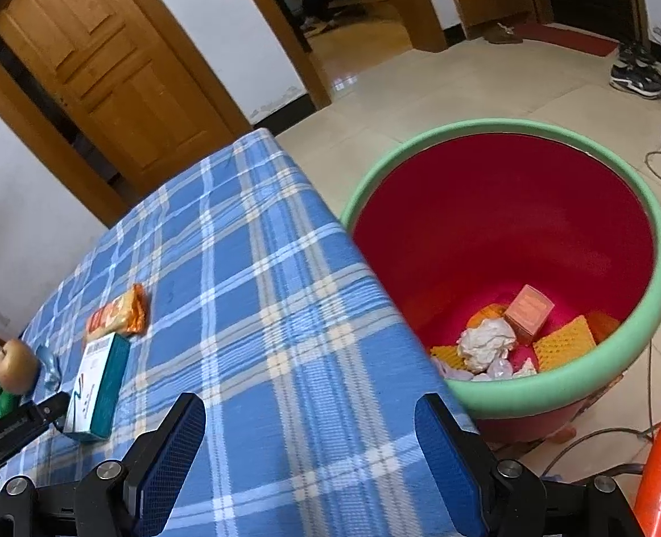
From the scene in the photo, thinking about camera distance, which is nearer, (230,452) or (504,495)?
(504,495)

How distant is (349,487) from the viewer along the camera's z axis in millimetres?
128

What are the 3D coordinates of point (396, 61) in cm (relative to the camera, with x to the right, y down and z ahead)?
(43.1, -133.0, 194.2)

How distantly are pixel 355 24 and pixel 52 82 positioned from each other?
315.6 centimetres

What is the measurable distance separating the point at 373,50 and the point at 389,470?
2.779 meters

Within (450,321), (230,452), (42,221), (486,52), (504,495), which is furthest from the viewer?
(486,52)

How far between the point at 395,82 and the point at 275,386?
1933 millimetres

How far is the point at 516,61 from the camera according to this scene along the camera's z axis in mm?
1439

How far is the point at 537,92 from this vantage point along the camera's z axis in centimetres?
119.5

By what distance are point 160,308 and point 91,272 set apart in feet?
0.727

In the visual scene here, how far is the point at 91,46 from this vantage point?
52.04 inches

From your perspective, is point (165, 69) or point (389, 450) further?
point (165, 69)

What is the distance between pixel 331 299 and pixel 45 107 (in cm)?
252.1

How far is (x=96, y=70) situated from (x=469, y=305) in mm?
2161

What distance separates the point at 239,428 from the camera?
0.168 metres

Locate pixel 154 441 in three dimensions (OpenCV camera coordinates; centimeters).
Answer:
(-4.7, 4.5, 7.7)

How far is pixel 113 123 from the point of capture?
1.701m

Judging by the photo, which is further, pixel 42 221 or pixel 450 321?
pixel 42 221

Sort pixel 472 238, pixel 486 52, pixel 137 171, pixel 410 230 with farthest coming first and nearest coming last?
pixel 137 171
pixel 486 52
pixel 472 238
pixel 410 230

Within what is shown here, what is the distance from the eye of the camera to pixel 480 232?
0.348 meters

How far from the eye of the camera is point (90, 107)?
158.4 centimetres

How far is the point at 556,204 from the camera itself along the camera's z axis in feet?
0.904

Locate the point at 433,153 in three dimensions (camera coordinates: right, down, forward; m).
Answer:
(0.092, -0.104, 0.294)
